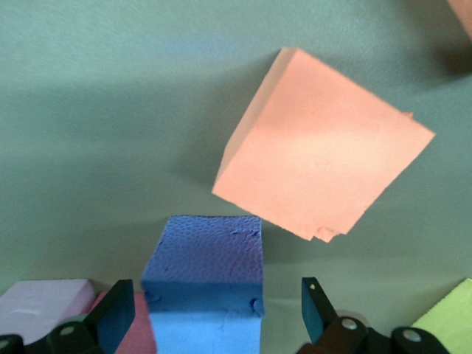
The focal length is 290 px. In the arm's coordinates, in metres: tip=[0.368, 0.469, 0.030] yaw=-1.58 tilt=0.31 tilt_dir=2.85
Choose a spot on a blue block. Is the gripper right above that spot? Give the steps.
Blue block: pixel (202, 278)
Going straight down, the gripper lands at: (218, 281)
Gap right in the picture ≈ -0.004 m
Gap up in the picture ≈ 0.022 m
Picture right, in the arm's axes = (cos(yaw), sin(yaw)) = (cos(-1.58), sin(-1.58)) = (-0.009, -1.000)
Picture up, in the arm's axes = (-sin(yaw), cos(yaw)) = (1.000, -0.009)
Move = gap right × picture right + gap up × picture up = -0.004 × (-0.009, -1.000) + 0.022 × (1.000, -0.009) = (0.022, 0.004) m
Goal = tip + move = (0.368, 0.469) + (0.022, 0.004) = (0.390, 0.473) m
Length of the move = √(0.022² + 0.004²) = 0.022 m
Lined up (within 0.02 m)? 0.022 ≥ 0.02, so no
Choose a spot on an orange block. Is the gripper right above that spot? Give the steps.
Orange block: pixel (317, 147)
Going straight down, the gripper lands at: (218, 281)
Gap right in the picture ≈ 0.042 m
Gap up in the picture ≈ 0.088 m
Picture right, in the arm's axes = (cos(yaw), sin(yaw)) = (cos(-1.58), sin(-1.58)) = (-0.009, -1.000)
Picture up, in the arm's axes = (-sin(yaw), cos(yaw)) = (1.000, -0.009)
Move = gap right × picture right + gap up × picture up = 0.042 × (-0.009, -1.000) + 0.088 × (1.000, -0.009) = (0.088, -0.043) m
Goal = tip + move = (0.368, 0.469) + (0.088, -0.043) = (0.456, 0.426) m
Length of the move = √(0.088² + (-0.043)²) = 0.098 m
Lined up (within 0.02 m)? 0.098 ≥ 0.02, so no
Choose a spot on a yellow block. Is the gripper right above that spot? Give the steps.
Yellow block: pixel (448, 320)
Going straight down, the gripper lands at: (218, 281)
Gap right in the picture ≈ 0.154 m
Gap up in the picture ≈ -0.049 m
Picture right, in the arm's axes = (cos(yaw), sin(yaw)) = (cos(-1.58), sin(-1.58)) = (-0.009, -1.000)
Picture up, in the arm's axes = (-sin(yaw), cos(yaw)) = (1.000, -0.009)
Move = gap right × picture right + gap up × picture up = 0.154 × (-0.009, -1.000) + (-0.049) × (1.000, -0.009) = (-0.050, -0.154) m
Goal = tip + move = (0.368, 0.469) + (-0.050, -0.154) = (0.318, 0.315) m
Length of the move = √((-0.050)² + (-0.154)²) = 0.162 m
Lined up (within 0.02 m)? 0.162 ≥ 0.02, so no
